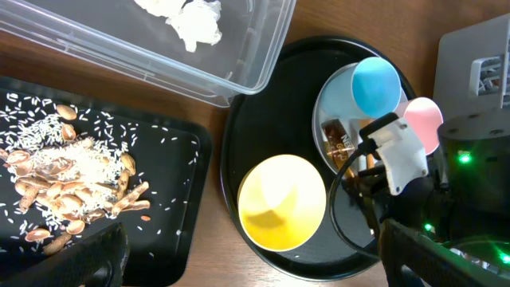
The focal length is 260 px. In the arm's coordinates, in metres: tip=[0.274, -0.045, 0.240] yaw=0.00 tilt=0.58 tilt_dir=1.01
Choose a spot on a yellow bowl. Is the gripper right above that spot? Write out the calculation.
Yellow bowl: at (282, 190)
Going straight down, the gripper lands at: (190, 174)
Error right in the picture ≈ 0.127 m
Error up in the picture ≈ -0.025 m
Picture right, in the arm's axes = (cos(yaw), sin(yaw)) = (cos(0.00), sin(0.00)) = (1.000, 0.000)
Picture up, in the arm's axes = (-sin(yaw), cos(yaw)) = (0.000, 1.000)
Move = error right × picture right + error up × picture up = 0.127 × (1.000, 0.000) + (-0.025) × (0.000, 1.000) = (0.127, -0.025) m
New position = tip + move = (0.274, -0.045) + (0.127, -0.025) = (0.401, -0.070) m
Distance to move = √(0.127² + (-0.025)²) = 0.129 m
Lined up (within 0.02 m)? 0.129 ≥ 0.02, so no
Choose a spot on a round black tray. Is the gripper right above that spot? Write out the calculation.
Round black tray: at (268, 131)
Going straight down, the gripper lands at: (190, 174)
Error right in the picture ≈ 0.105 m
Error up in the picture ≈ 0.058 m
Picture right, in the arm's axes = (cos(yaw), sin(yaw)) = (cos(0.00), sin(0.00)) = (1.000, 0.000)
Picture up, in the arm's axes = (-sin(yaw), cos(yaw)) = (0.000, 1.000)
Move = error right × picture right + error up × picture up = 0.105 × (1.000, 0.000) + 0.058 × (0.000, 1.000) = (0.105, 0.058) m
New position = tip + move = (0.274, -0.045) + (0.105, 0.058) = (0.379, 0.013) m
Distance to move = √(0.105² + 0.058²) = 0.120 m
Lined up (within 0.02 m)? 0.120 ≥ 0.02, so no
